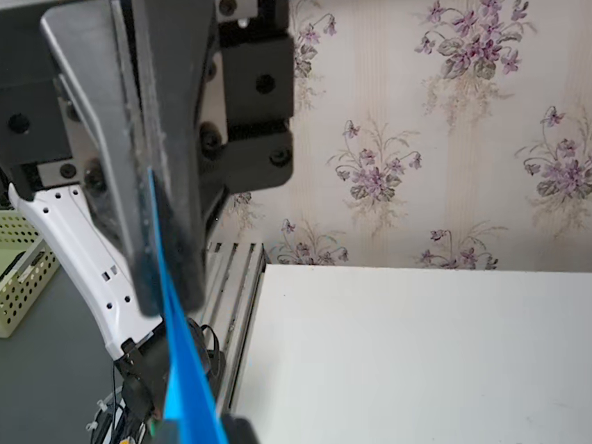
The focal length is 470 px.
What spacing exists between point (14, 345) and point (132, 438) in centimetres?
26.1

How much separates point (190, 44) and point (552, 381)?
1.908 feet

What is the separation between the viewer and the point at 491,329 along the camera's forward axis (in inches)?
24.93

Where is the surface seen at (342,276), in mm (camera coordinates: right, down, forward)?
(59, 70, 718)

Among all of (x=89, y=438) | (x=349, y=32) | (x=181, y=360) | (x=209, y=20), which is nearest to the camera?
(x=181, y=360)

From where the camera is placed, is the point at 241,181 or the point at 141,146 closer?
the point at 141,146

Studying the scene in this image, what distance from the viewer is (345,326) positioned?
0.647m

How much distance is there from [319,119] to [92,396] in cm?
45.3

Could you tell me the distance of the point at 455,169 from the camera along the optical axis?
691 millimetres

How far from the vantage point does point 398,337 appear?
0.628 m

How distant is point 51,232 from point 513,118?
0.564 m

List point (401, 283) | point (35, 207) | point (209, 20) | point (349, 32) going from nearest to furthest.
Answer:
point (209, 20), point (35, 207), point (349, 32), point (401, 283)

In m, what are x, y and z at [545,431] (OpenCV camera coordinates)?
(0.230, 0.185, 0.535)

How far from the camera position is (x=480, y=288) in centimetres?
68.5

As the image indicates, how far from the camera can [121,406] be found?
22.07 inches

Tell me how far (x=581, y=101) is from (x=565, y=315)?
0.237 m

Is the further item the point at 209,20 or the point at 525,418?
the point at 525,418

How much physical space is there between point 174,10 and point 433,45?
21.47 inches

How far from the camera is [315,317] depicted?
66.0 cm

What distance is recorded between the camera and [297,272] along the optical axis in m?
0.730

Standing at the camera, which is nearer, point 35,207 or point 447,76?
point 35,207

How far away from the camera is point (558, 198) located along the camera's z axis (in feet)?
2.316

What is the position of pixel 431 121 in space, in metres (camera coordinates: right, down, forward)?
(0.169, -0.125, 0.656)
